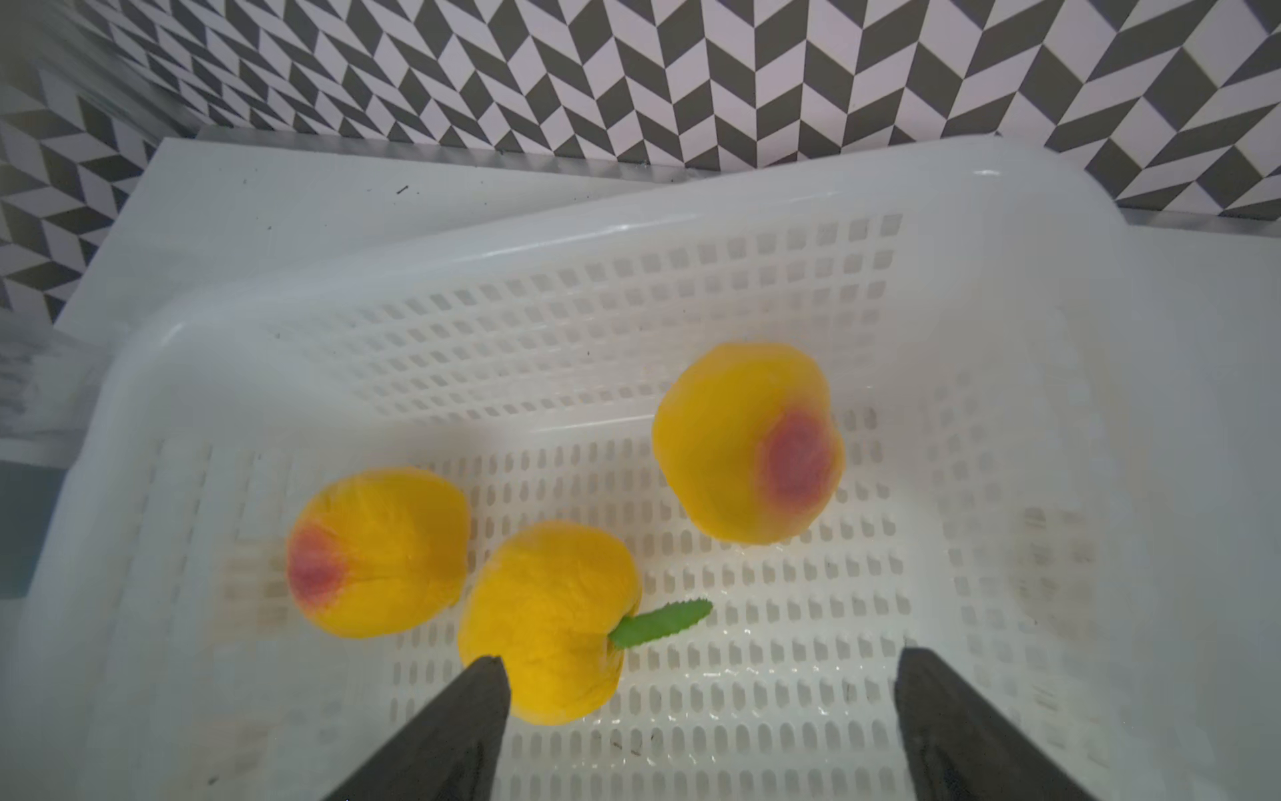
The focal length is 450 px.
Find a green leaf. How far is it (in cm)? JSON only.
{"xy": [660, 624], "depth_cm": 19.4}
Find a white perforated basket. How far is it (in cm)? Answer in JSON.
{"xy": [624, 235], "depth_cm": 15.5}
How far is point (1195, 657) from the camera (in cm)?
10.7
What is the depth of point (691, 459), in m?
0.171
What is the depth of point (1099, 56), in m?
0.185
